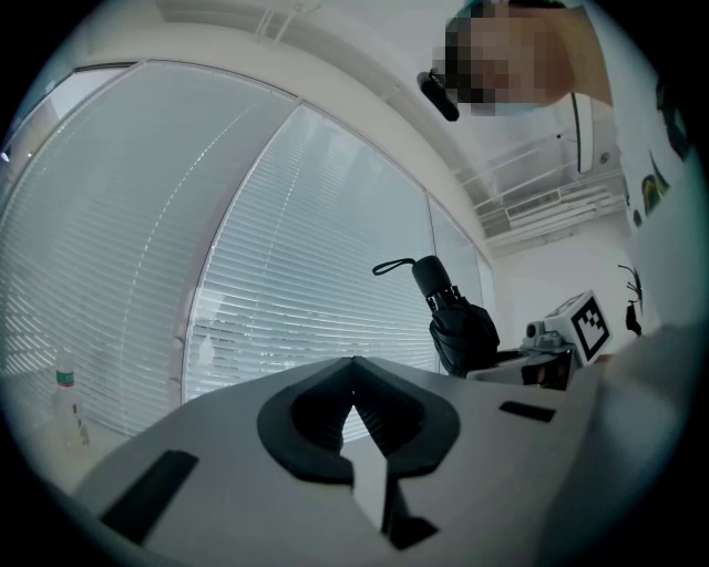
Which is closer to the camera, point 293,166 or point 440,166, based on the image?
point 293,166

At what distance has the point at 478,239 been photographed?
7.124ft

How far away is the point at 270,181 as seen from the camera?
19.45 inches

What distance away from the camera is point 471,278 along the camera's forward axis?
1.530 m

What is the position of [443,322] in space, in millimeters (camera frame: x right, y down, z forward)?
(104, 47, 181)

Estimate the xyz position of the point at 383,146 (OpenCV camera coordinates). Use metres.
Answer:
(0.205, -0.988, 1.002)

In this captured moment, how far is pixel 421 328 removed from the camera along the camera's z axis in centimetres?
82.1

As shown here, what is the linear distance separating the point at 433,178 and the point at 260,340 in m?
1.978

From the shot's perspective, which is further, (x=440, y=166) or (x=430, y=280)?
(x=440, y=166)

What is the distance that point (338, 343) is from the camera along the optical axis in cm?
53.5

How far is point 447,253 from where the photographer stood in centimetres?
122.0

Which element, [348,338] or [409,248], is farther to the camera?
[409,248]

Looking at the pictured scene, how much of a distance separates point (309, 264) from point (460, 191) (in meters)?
2.880

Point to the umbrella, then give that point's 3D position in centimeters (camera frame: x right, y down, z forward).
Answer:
[464,333], at (12.2, 5.7, 16.3)

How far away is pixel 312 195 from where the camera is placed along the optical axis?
23.14 inches

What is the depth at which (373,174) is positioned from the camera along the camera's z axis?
0.857 meters

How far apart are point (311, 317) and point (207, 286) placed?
0.995 feet

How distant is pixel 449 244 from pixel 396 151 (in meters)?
0.884
